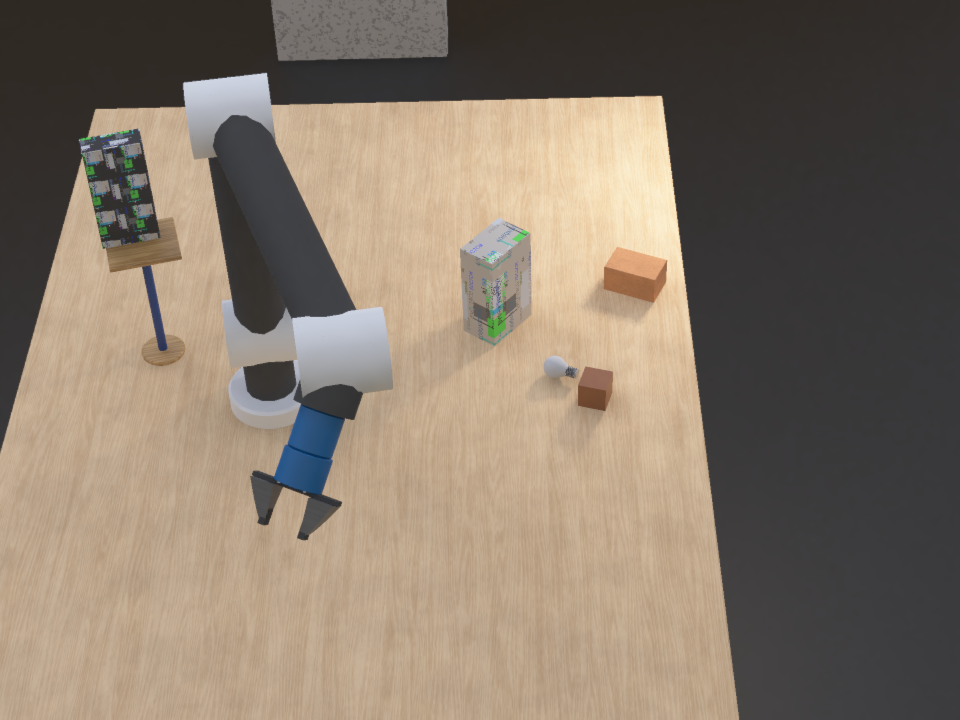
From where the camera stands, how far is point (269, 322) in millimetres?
2587

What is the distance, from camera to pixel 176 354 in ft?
9.241

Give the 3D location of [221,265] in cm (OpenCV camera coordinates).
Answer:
(-42.8, -15.6, 298.6)

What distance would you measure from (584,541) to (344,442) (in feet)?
1.320

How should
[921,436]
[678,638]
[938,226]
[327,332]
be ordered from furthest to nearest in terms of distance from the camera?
[938,226] → [921,436] → [678,638] → [327,332]

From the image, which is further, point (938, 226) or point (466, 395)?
point (938, 226)

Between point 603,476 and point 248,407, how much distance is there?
53.8 cm

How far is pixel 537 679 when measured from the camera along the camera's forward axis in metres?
2.346

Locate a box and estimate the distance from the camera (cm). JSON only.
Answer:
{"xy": [496, 281], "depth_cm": 273.8}

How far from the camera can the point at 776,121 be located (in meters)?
4.373

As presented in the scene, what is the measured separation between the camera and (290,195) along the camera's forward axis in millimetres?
2237

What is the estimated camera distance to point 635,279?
2868 mm

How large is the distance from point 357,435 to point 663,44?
88.77 inches

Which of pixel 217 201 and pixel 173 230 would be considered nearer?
pixel 217 201

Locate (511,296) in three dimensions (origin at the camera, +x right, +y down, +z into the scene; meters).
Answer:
(0.049, -0.098, 2.795)

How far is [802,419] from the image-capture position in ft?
11.884

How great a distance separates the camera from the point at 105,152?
2565mm

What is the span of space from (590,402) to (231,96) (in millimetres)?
745
